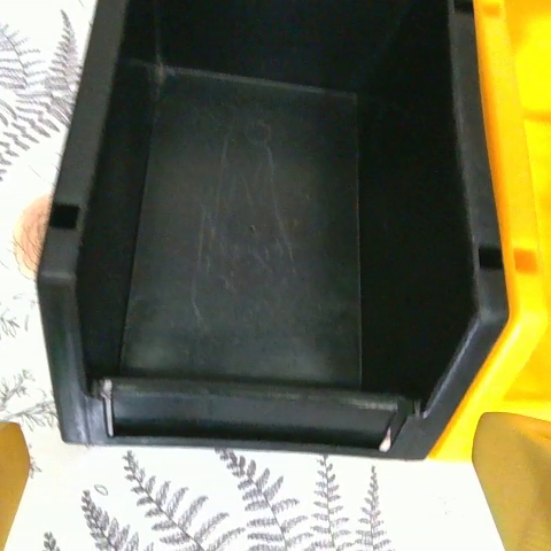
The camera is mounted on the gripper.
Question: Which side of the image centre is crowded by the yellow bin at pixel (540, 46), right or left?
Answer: right

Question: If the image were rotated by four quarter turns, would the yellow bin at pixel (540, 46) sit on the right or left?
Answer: right

